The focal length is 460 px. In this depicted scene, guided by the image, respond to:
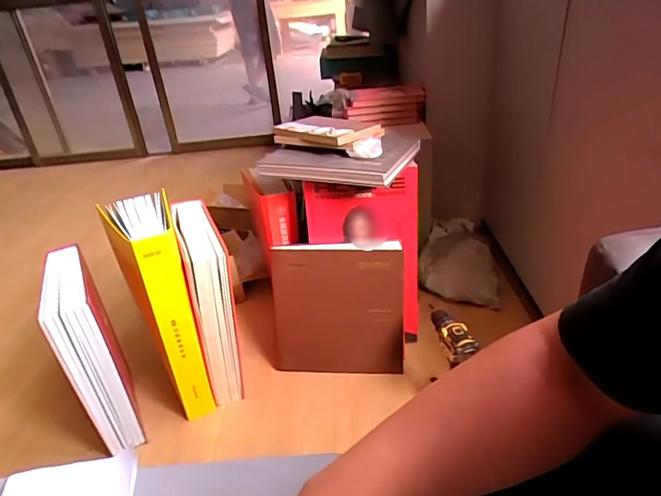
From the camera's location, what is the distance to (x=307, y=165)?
110.2 cm

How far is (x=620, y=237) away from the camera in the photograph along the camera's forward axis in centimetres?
72.2

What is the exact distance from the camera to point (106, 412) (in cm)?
101.7

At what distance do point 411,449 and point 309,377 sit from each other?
0.924 meters

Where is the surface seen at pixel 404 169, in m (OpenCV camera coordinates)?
(0.175, -0.185, 1.087)

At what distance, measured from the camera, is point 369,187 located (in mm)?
1074

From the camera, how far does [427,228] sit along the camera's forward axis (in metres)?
1.622

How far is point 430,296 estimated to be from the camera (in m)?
1.438

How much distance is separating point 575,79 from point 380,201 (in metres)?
0.588

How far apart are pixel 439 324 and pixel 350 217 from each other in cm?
34.1

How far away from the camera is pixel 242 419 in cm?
118.9

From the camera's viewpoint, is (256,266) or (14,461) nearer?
(14,461)

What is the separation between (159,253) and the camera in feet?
3.146

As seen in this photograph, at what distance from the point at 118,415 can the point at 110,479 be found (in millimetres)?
597

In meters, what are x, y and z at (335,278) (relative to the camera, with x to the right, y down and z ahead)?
(0.012, 0.079, 1.182)

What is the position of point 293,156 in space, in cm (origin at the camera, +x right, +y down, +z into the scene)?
(-9.3, -22.9, 115.1)

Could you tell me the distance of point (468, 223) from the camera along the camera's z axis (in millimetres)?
1623

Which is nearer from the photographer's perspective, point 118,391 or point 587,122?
point 118,391

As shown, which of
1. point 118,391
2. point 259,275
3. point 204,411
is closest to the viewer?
point 118,391

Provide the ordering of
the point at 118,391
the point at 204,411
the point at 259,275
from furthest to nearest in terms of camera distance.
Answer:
1. the point at 259,275
2. the point at 204,411
3. the point at 118,391

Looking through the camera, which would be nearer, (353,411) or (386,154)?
(386,154)

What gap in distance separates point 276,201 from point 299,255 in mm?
214

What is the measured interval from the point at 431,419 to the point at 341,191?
82.7 cm
